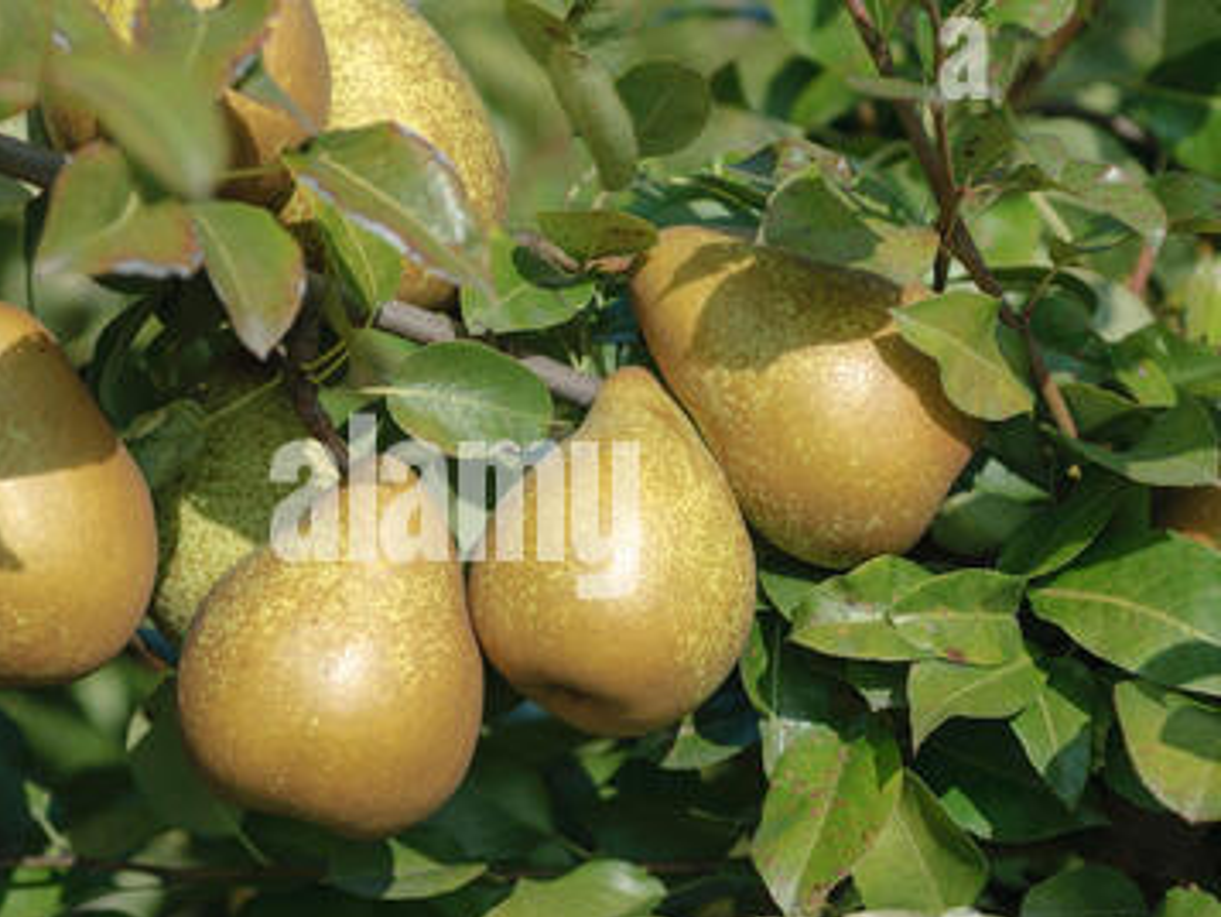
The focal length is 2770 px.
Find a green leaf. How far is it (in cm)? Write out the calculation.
Location: (398, 196)
Opposite edges: (312, 141), (487, 272)
Size in pixels = √((487 - 312)² + (272 - 141)²) = 219 px
True size ≈ 5.0 cm
Depth = focal length · true size / size in pixels = 2770 · 5.0 / 219 = 63.2 cm
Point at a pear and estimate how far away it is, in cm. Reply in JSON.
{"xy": [1, 511], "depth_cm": 66.5}
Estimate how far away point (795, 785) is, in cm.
71.9
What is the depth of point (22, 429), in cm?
67.1
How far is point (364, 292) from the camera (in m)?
0.689
